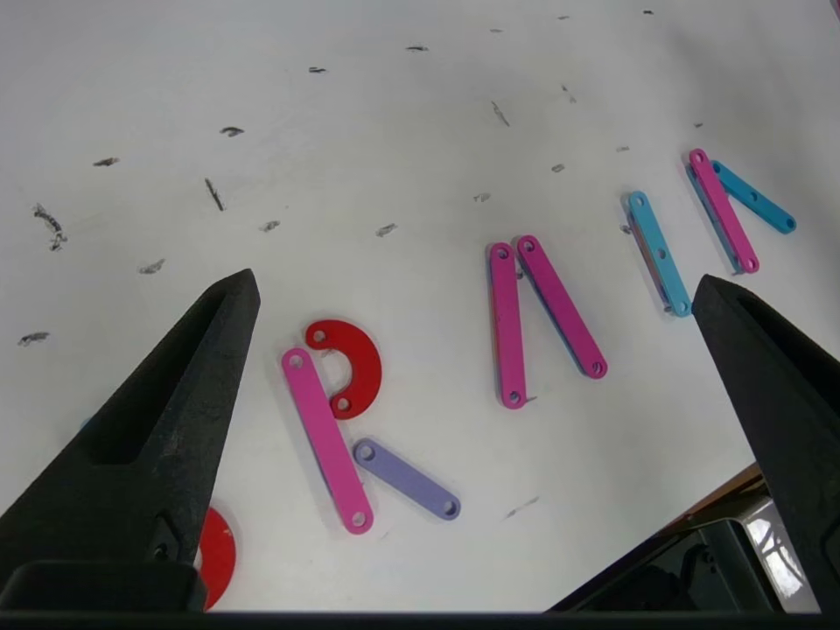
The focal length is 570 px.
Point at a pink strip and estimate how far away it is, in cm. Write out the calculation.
Location: (334, 458)
Edge pixels: (291, 349), (363, 532)
Apparent size = sqrt((363 - 291)^2 + (532 - 349)^2) = 197 px
True size: about 13.1 cm
Distance from the camera = focal length * true size / apparent size = 570 * 13.1 / 197 = 37.9 cm
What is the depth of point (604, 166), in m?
0.514
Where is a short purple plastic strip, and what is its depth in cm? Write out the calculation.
Location: (377, 460)
Edge pixels: (355, 445), (458, 513)
Apparent size = sqrt((458 - 355)^2 + (513 - 445)^2) = 123 px
True size: about 8.9 cm
Distance from the camera = focal length * true size / apparent size = 570 * 8.9 / 123 = 41.2 cm
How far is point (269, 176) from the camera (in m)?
0.411
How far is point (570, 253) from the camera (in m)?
0.483
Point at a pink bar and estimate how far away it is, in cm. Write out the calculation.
Location: (536, 263)
Edge pixels: (521, 237), (600, 377)
Apparent size = sqrt((600 - 521)^2 + (377 - 237)^2) = 161 px
True size: about 13.1 cm
Distance from the camera = focal length * true size / apparent size = 570 * 13.1 / 161 = 46.4 cm
